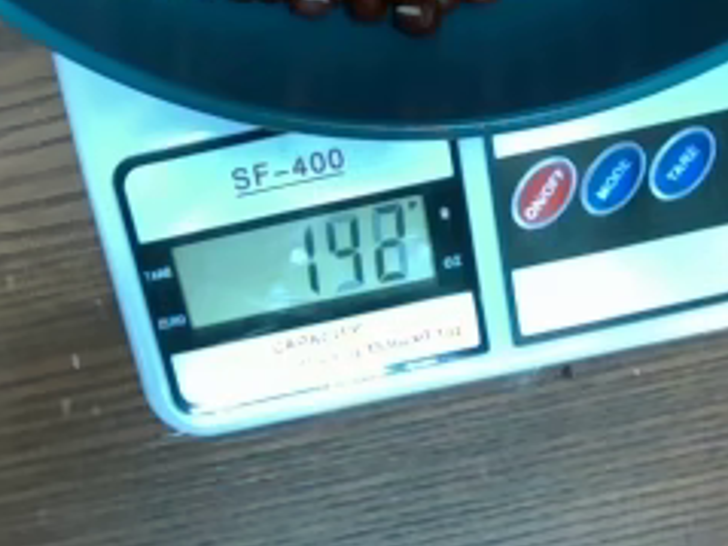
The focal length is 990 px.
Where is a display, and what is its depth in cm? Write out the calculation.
Position in the image: (351, 251)
Endpoints: (182, 286), (426, 236)
Size in the image = √((426 - 182)² + (286 - 236)²) = 249 px
True size ≈ 5.2 cm
Distance from the camera = focal length · true size / size in the image = 990 · 5.2 / 249 = 20.7 cm
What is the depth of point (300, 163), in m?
0.198
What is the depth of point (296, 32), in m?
0.161
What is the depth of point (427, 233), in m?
0.204
